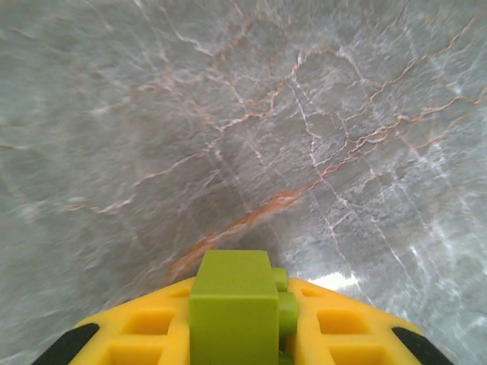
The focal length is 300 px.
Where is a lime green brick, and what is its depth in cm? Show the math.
Location: (239, 311)
Edge pixels: (189, 307), (296, 307)
Size in pixels = 296 - 189 = 107 px
True size ≈ 2.4 cm
Depth = focal length × true size / size in pixels = 300 × 2.4 / 107 = 6.7 cm
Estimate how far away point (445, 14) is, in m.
0.111
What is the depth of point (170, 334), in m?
0.061
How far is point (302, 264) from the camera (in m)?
0.110
